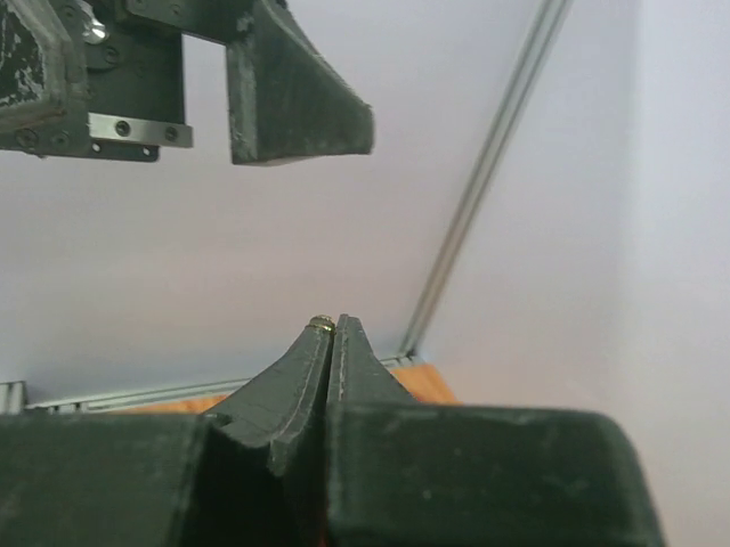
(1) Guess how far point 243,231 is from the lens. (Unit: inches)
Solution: 29.7 inches.
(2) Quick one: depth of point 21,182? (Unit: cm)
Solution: 58.1 centimeters.
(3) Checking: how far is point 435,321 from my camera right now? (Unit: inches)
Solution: 40.9 inches.
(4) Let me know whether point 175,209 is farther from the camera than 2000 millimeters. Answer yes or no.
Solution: No.
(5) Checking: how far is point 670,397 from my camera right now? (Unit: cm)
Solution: 62.7 centimeters.
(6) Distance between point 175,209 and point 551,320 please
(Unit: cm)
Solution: 59.6 centimeters.
